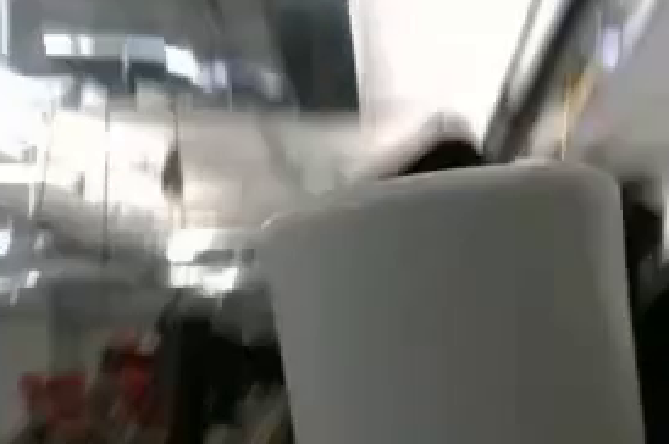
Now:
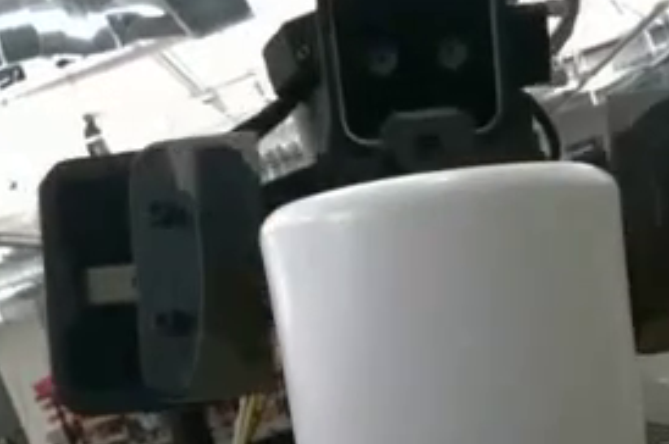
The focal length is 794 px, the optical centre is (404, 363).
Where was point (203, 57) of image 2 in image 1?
[300, 138]
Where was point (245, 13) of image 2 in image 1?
[353, 107]
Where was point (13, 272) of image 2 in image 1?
[42, 264]
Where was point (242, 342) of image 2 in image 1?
moved
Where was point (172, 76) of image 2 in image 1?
[265, 144]
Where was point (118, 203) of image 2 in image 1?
moved
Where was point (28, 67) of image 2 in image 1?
[141, 90]
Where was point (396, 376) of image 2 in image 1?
moved
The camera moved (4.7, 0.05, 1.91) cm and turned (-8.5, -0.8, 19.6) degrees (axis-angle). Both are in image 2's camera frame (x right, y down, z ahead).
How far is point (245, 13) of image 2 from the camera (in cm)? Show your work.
In image 1: (353, 107)
Lens distortion: small
Without the rotation = (353, 107) rotated by (8.5, 0.8, -19.6) degrees = (253, 5)
Shift in x = 253 - 245 = 8 px, too small to triangulate
Depth by eye ≈ 362.4 cm
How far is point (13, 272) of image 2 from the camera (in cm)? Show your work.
In image 1: (42, 264)
Lens distortion: small
Without the rotation = (42, 264) rotated by (8.5, 0.8, -19.6) degrees = (16, 273)
Shift in x = 16 - 13 = 3 px, too small to triangulate
Depth by eye ≈ 442.4 cm
